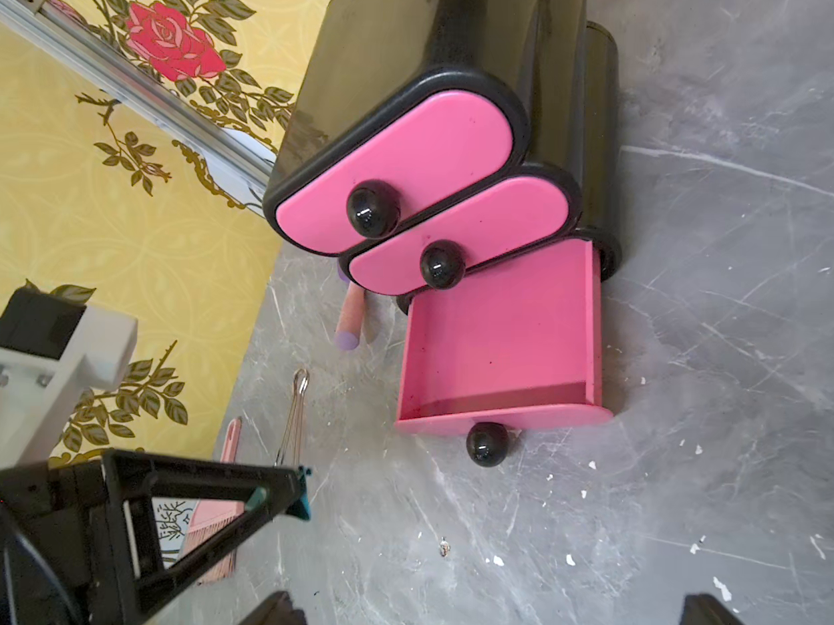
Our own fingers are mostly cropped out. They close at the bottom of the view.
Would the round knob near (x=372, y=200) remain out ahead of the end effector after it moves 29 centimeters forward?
no

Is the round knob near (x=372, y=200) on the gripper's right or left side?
left

